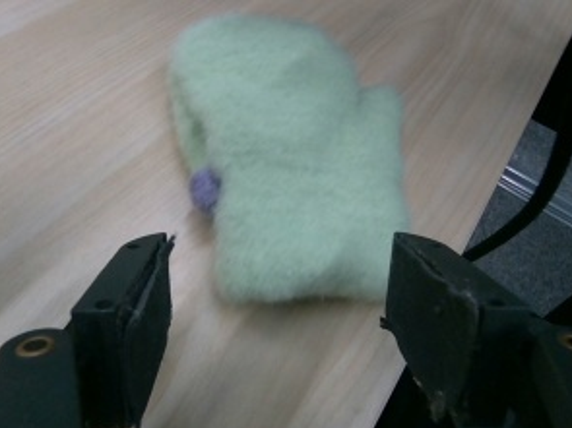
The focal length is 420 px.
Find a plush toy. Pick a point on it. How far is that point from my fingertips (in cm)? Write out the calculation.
Where the fingertips would meet: at (284, 260), depth ≈ 11.4 cm
Plush toy: at (289, 132), depth ≈ 12.9 cm
Forward = object depth − fingertip depth = 12.9 − 11.4 = 1.5 cm
Right of the fingertips ≈ 0.3 cm
Down from the fingertips ≈ -3.8 cm
Total distance = √(forward² + right² + down²) = √(1.5² + 0.3² + (-3.8)²) = 4.1 cm
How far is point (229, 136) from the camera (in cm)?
12.6
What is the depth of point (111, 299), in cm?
6.6
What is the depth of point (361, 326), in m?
0.13
